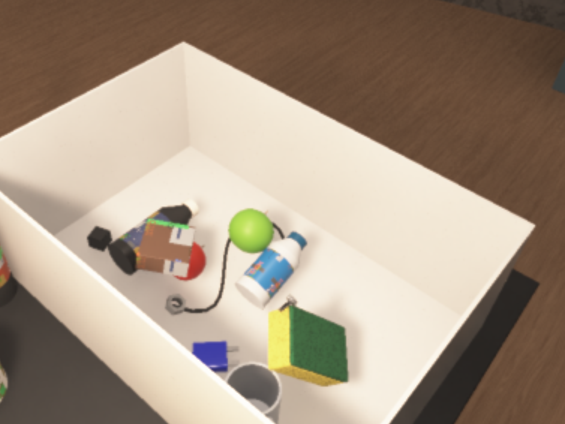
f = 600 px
<question>what depth is the plug near (x=215, y=355) at
(A) 0.298m
(B) 0.810m
(C) 0.492m
(D) 0.181m</question>
<answer>(B) 0.810m</answer>
<question>distance camera the box near (x=165, y=247)
(A) 0.508m
(B) 0.825m</question>
<answer>(B) 0.825m</answer>
<question>i need the depth for the spot at (x=80, y=277)
(A) 0.674m
(B) 1.057m</question>
<answer>(A) 0.674m</answer>
